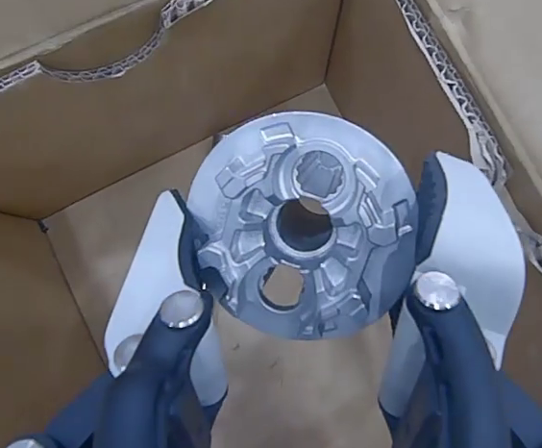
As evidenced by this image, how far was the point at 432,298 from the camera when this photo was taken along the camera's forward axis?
0.086 m

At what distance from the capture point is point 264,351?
12.46 inches

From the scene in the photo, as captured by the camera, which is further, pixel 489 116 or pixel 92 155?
pixel 92 155

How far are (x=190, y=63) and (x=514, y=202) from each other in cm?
16.0

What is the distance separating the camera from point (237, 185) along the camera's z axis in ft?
0.400

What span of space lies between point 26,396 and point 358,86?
0.227m

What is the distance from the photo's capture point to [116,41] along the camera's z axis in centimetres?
18.9

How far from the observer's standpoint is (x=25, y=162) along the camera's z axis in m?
0.242

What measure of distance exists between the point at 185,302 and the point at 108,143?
0.623ft

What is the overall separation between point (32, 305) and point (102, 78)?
0.443 ft

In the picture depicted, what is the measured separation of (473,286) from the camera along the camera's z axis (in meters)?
0.092

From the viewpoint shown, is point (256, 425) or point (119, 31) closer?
point (119, 31)

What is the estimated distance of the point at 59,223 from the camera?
0.324 m

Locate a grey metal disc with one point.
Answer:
(301,240)

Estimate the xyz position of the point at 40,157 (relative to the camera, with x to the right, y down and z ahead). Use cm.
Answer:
(-11.7, -3.1, 24.5)

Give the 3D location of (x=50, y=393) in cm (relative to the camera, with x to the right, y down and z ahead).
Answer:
(-10.7, 8.4, 24.5)

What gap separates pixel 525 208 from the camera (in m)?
0.177
